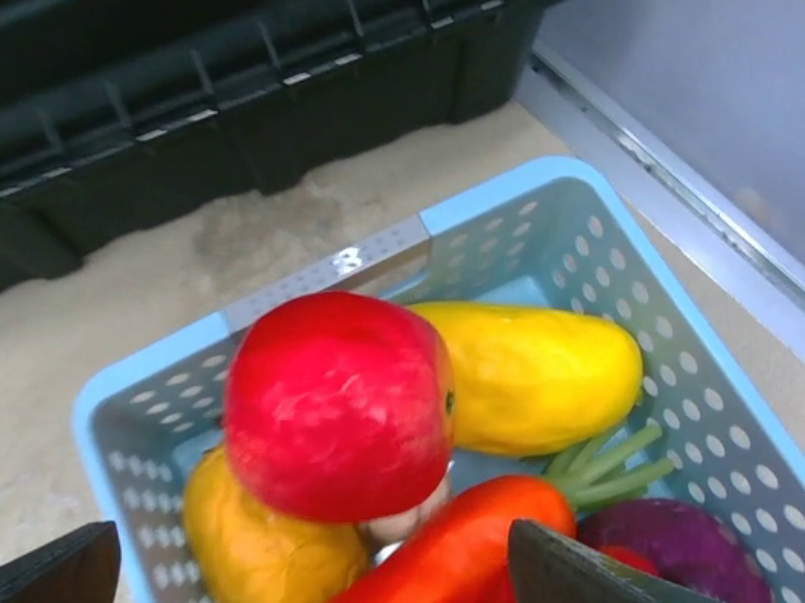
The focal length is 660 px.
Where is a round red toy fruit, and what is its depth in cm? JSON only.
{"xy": [338, 402], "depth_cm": 18.6}
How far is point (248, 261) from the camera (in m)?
0.333
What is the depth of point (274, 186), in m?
0.332
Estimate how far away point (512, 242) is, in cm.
27.3
